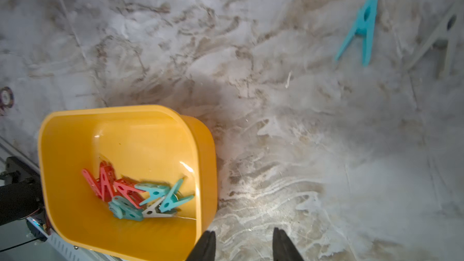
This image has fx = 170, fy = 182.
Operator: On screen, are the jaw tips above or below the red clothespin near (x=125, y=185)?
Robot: below
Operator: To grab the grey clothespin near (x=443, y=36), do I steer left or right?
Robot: right
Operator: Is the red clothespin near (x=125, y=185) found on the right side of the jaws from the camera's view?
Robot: no
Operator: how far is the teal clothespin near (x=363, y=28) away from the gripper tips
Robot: 196 millimetres
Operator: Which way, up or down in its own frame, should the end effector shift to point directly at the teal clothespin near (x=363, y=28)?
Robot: up
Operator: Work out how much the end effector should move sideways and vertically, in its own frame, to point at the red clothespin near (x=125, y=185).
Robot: left: 183 millimetres, down: 87 millimetres
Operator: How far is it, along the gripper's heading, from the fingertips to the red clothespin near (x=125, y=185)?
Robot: 143 millimetres
